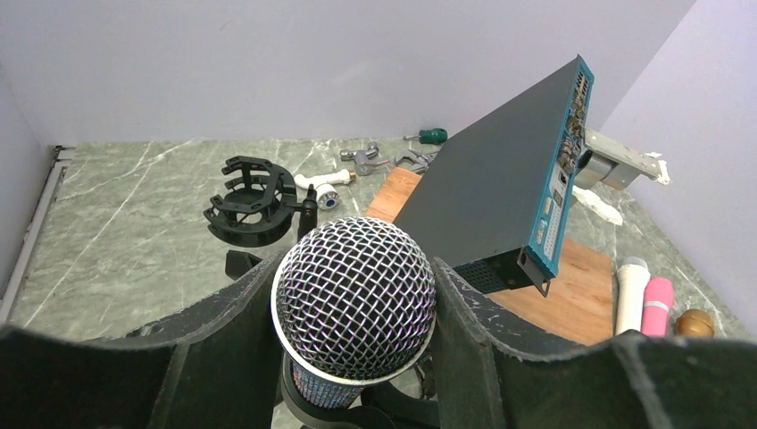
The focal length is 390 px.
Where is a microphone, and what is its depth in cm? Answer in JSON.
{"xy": [353, 294], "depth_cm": 11.0}
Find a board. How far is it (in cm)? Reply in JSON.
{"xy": [571, 313], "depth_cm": 60.9}
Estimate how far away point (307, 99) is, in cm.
72.2
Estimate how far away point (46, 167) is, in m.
0.646
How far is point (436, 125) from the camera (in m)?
0.844
